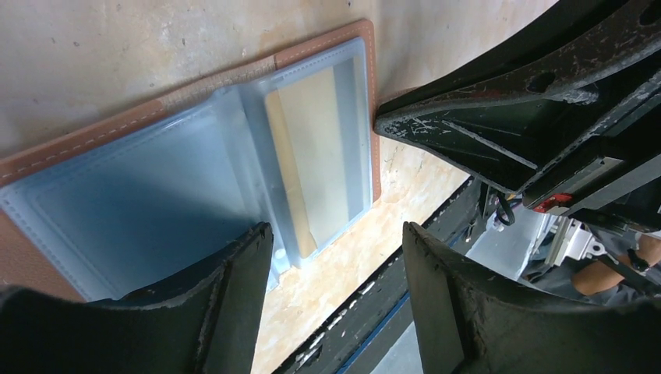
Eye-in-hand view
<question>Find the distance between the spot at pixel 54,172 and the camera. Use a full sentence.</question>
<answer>The range from the camera to the spot at pixel 54,172 is 90 millimeters.</answer>
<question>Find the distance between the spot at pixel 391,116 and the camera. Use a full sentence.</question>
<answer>The range from the camera to the spot at pixel 391,116 is 168 millimeters.</answer>
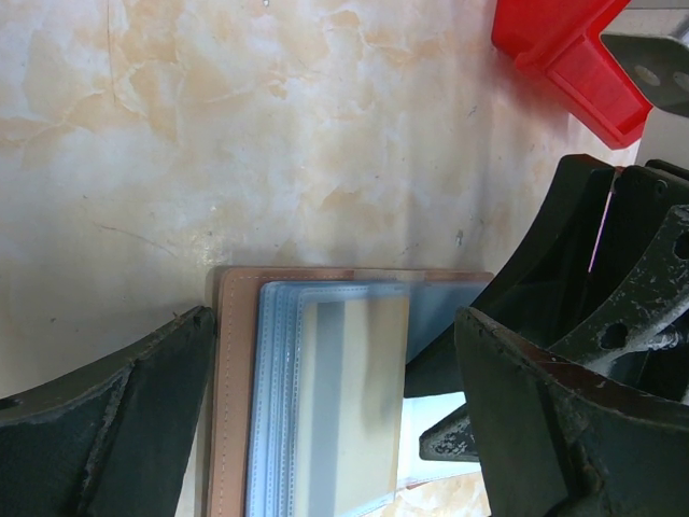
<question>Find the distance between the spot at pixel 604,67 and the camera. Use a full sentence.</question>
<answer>The range from the camera to the spot at pixel 604,67 is 232 millimeters.</answer>
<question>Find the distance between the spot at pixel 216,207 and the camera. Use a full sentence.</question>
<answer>The range from the camera to the spot at pixel 216,207 is 152 millimeters.</answer>
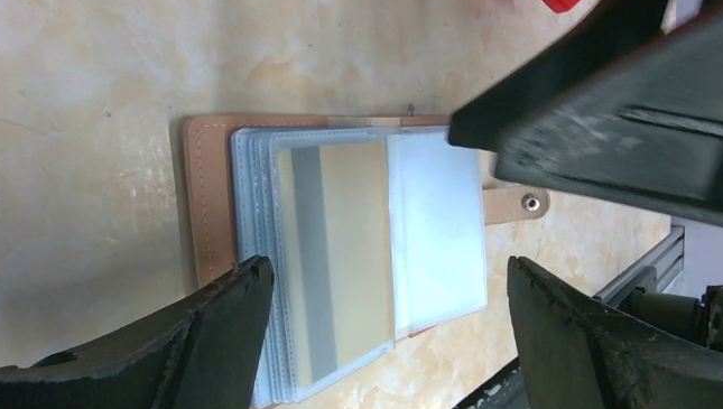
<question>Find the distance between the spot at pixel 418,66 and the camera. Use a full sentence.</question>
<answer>The range from the camera to the spot at pixel 418,66 is 232 millimeters.</answer>
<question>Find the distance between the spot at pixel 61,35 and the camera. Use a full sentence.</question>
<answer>The range from the camera to the spot at pixel 61,35 is 127 millimeters.</answer>
